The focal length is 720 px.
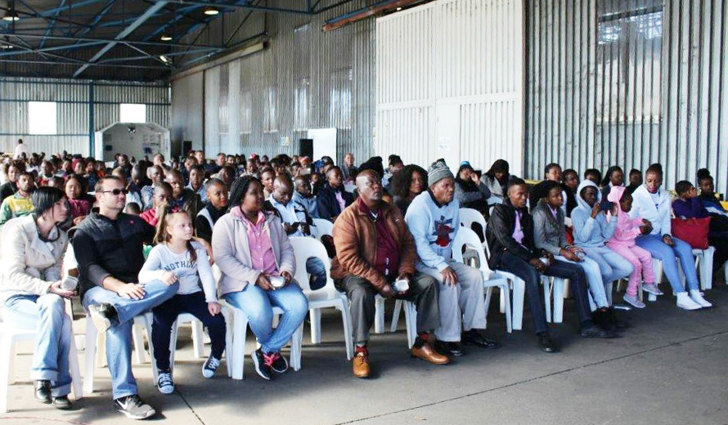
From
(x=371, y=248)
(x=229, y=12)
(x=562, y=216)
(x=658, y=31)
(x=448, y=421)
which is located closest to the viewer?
(x=448, y=421)

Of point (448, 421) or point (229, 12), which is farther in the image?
point (229, 12)

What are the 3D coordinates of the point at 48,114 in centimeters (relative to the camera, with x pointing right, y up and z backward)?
(-1266, 392, -2870)

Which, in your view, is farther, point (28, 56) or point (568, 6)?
point (28, 56)

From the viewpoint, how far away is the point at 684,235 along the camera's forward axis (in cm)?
685

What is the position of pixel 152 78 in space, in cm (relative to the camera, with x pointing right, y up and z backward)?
(-899, 569, -3041)

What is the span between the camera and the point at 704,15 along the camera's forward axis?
816 cm

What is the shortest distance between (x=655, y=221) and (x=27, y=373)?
536 cm

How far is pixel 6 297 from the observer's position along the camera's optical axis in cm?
398

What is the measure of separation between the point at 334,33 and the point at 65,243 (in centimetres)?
1233

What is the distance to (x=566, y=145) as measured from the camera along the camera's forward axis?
1003 cm

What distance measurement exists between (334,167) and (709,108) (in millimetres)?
4397

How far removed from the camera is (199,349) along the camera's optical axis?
4.81m

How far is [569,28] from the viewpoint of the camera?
9.89 meters

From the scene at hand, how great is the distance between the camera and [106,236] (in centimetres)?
411

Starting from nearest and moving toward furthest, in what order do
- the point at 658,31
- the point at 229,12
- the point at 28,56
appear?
the point at 658,31 < the point at 229,12 < the point at 28,56

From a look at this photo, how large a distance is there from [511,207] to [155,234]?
8.77 feet

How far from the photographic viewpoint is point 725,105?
8.02 metres

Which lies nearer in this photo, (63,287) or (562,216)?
(63,287)

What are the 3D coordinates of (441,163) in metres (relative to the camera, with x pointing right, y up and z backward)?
(0.60, 0.38, -5.55)

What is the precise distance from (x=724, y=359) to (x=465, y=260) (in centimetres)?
270

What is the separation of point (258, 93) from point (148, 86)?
1215 centimetres

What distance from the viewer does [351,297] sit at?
14.9 feet
